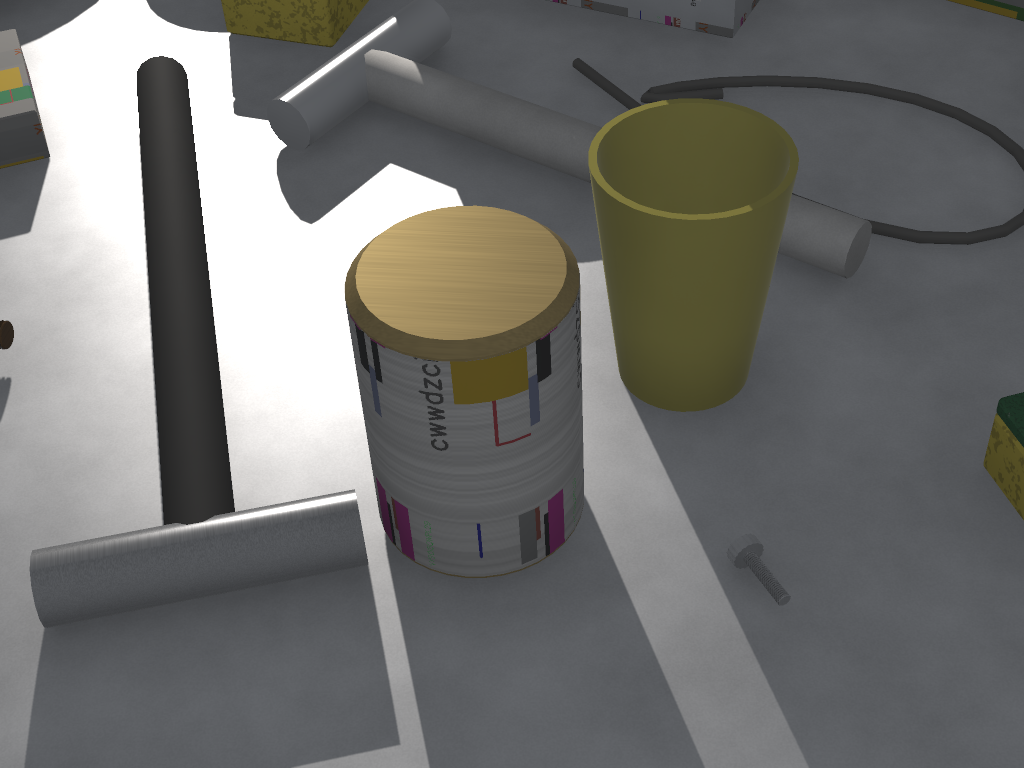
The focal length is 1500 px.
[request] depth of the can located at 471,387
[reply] About 0.452 metres
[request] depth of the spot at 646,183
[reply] About 0.564 metres
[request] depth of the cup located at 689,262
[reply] About 0.513 metres
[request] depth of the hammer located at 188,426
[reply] About 0.544 metres
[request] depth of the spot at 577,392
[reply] About 0.489 metres
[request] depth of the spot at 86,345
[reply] About 0.618 metres
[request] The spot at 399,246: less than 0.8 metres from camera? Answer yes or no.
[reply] Yes
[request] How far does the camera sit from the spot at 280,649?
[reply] About 0.502 metres
